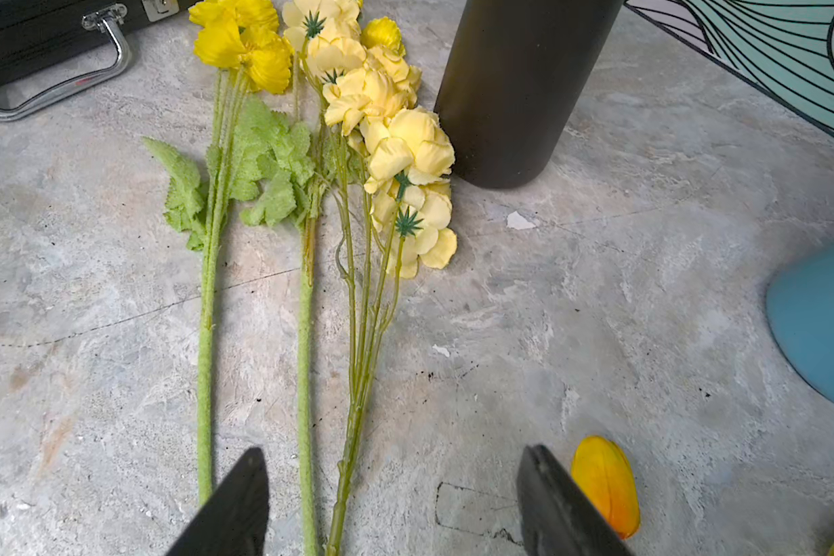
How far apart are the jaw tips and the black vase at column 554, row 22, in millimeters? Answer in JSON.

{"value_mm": 235}

